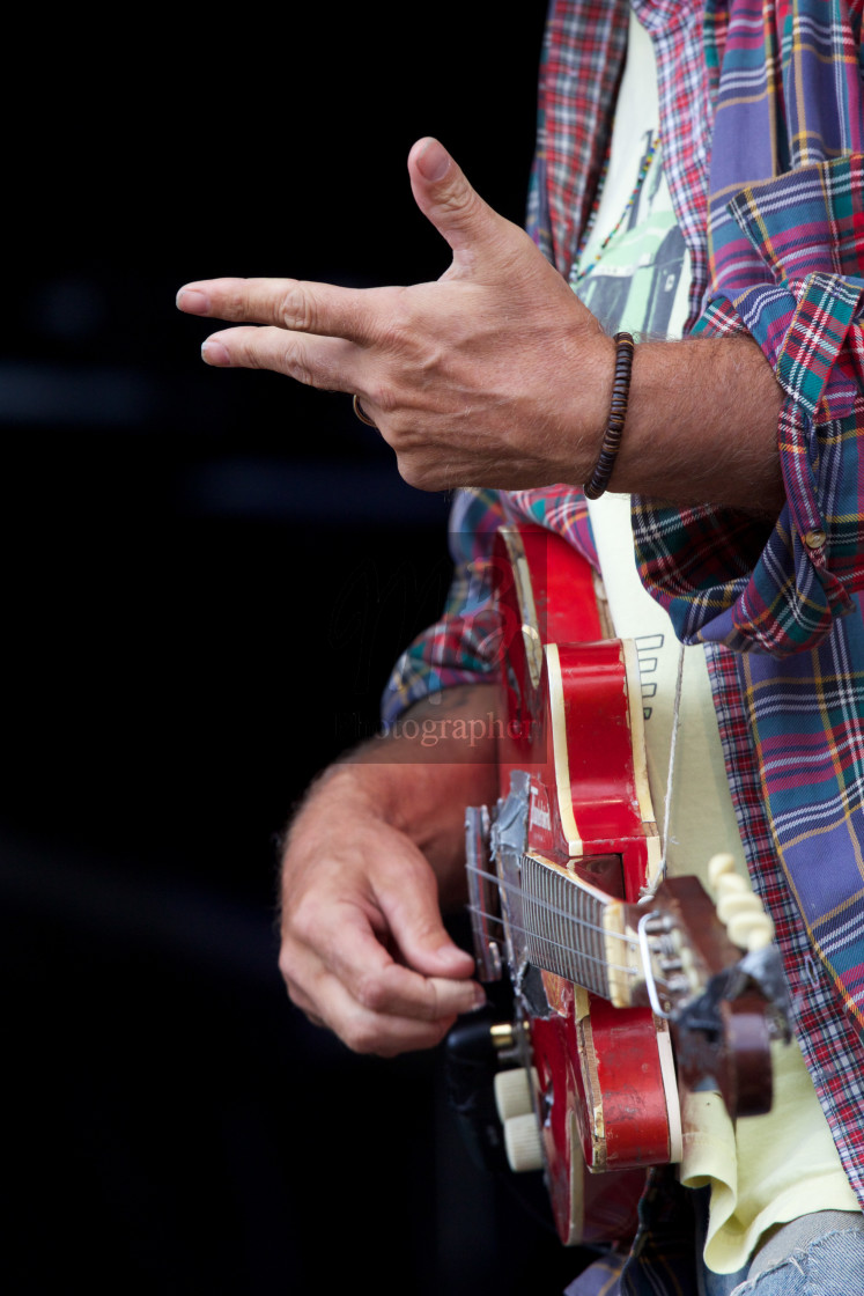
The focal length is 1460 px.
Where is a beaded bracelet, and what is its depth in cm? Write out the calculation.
Position in the image: (613, 418)
Edges: (597, 498), (629, 333)
Size in pixels = √((629 − 597)² + (498 − 333)²) = 168 px
Real size ≈ 7.0 cm
Distance from the camera = focal length × real size ÷ size in pixels = 1460 × 7.0 ÷ 168 = 60.8 cm
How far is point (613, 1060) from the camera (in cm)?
64.3
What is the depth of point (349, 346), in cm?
63.0
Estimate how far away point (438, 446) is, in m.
0.626
